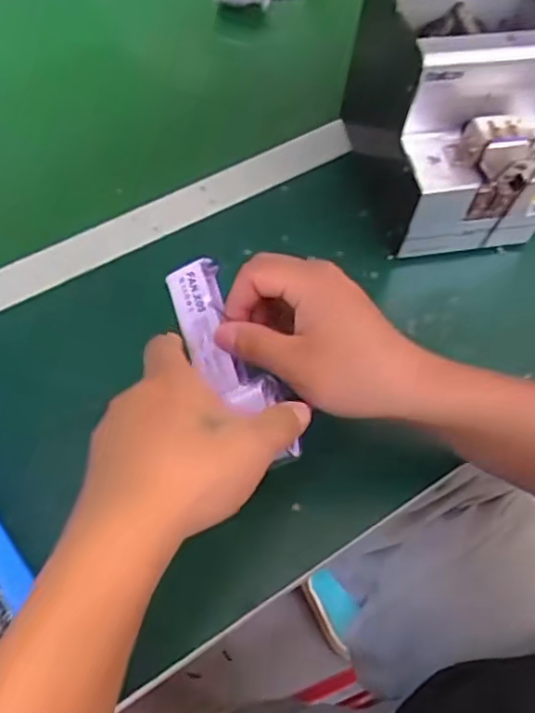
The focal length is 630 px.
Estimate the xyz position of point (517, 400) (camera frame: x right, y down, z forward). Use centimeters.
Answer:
(15.3, 2.8, 39.2)

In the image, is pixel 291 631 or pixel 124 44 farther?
pixel 124 44

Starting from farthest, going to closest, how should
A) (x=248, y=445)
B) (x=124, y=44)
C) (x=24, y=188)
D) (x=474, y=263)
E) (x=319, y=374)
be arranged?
(x=24, y=188), (x=124, y=44), (x=474, y=263), (x=319, y=374), (x=248, y=445)

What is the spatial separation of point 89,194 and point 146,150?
15.5cm

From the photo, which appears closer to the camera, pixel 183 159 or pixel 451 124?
pixel 451 124

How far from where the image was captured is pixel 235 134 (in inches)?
48.64

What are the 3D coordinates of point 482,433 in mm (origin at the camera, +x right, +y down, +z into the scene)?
(131, 48, 389)

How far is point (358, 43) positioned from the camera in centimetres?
55.7

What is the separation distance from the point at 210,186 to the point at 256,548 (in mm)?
326

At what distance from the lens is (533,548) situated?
51.3 centimetres

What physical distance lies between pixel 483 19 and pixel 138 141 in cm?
79.0

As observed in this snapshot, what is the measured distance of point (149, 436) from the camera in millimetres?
298

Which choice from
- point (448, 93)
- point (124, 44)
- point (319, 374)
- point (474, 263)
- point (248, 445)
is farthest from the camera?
point (124, 44)

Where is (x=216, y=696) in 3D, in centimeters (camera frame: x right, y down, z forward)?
(-4.8, 32.3, 57.6)

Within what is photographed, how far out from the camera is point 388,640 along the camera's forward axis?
0.527m

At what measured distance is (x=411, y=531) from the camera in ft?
1.696

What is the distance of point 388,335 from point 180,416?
0.141 metres

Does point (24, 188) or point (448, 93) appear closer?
point (448, 93)

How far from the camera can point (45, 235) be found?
4.300 ft

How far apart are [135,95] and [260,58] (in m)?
0.214

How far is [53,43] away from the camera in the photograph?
0.967 meters

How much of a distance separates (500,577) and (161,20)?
866 mm

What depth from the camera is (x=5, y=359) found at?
50.1 centimetres
